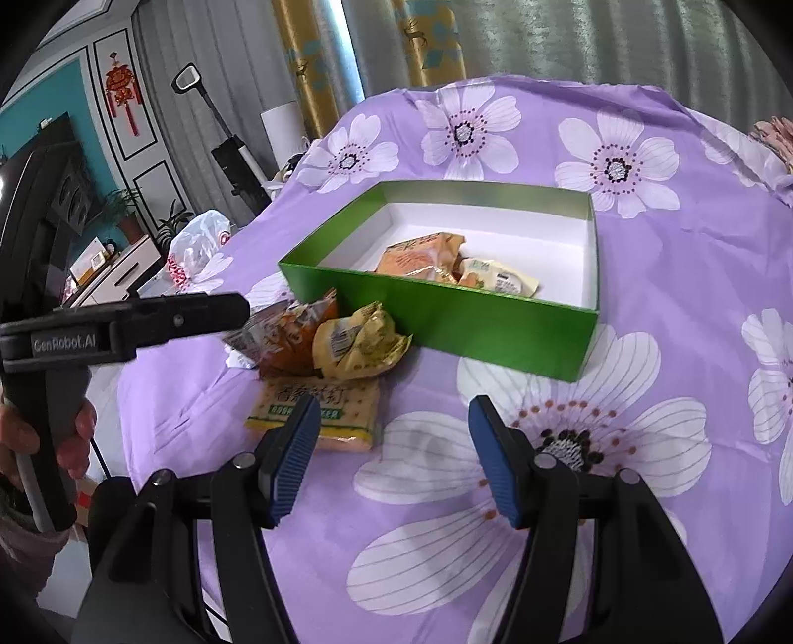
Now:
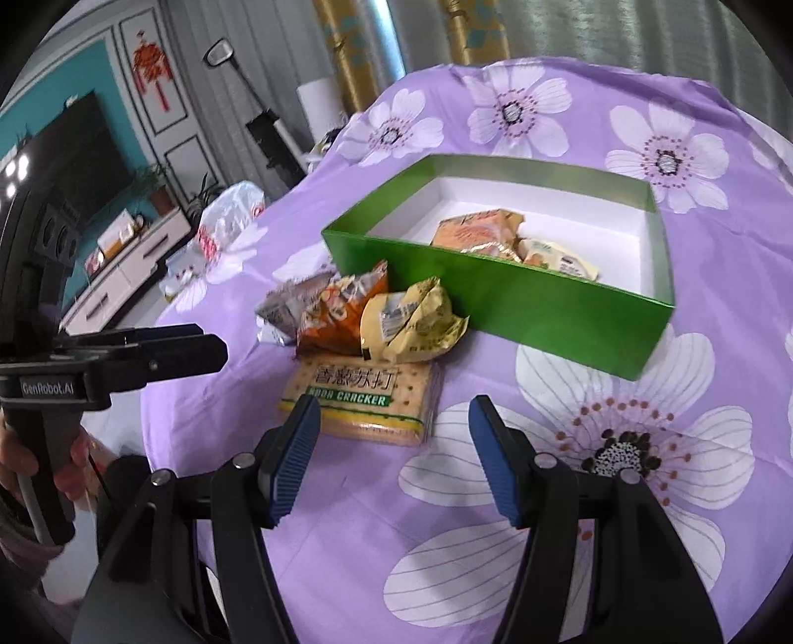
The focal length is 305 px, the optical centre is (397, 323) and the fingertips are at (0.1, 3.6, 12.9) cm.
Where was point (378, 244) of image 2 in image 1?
[328, 273]
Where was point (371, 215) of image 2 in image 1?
[324, 245]
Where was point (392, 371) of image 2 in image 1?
[343, 387]
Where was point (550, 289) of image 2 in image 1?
[486, 305]
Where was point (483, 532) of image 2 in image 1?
[431, 526]
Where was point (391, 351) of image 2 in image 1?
[340, 370]
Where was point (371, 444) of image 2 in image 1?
[326, 453]
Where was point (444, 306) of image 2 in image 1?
[386, 327]
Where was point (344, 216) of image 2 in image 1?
[298, 247]
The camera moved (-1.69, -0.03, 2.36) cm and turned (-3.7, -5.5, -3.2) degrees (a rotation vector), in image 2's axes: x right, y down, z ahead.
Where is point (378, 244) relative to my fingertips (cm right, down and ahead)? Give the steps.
In image 1: (328, 273)
Lens distortion: too large to triangulate
Depth by eye ≈ 21.7 cm
Right of the camera = (x - centre x) × depth / focal length = (378 - 397) × 21.7 / 305 = -1.4 cm
Down from the camera = (y - centre y) × depth / focal length = (244 - 323) × 21.7 / 305 = -5.6 cm
Offset = (right, down, depth) - fingertips = (-1.4, -5.6, 21.7) - (0.1, 3.6, 12.9) = (-1.5, -9.2, 8.8) cm
Would closing now pinch that exact spot? no
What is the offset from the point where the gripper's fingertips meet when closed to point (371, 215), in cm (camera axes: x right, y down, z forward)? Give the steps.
In image 1: (324, 245)
Lens distortion: too large to triangulate
Depth by eye ≈ 29.5 cm
Right of the camera ≈ -2.6 cm
Down from the camera ≈ -10.9 cm
Offset = (right, down, depth) - fingertips = (-2.6, -10.9, 29.5) - (0.1, 3.6, 12.9) = (-2.7, -14.5, 16.6) cm
Would closing now pinch that exact spot? no
